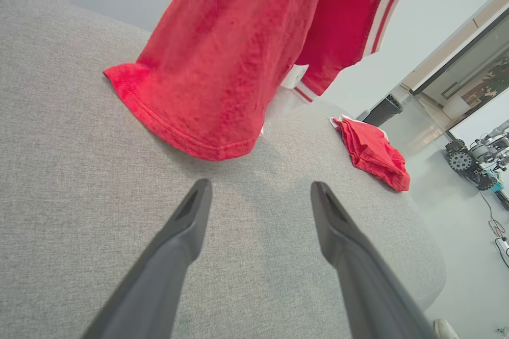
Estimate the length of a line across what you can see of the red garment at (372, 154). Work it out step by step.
Actual span ≈ 19.0 cm
Edges: (344, 117), (401, 190)
Span in pixels = √((401 - 344)² + (190 - 117)²) = 93 px
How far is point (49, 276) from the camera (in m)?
0.153
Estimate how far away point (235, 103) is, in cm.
22.4
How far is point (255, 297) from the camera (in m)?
0.226
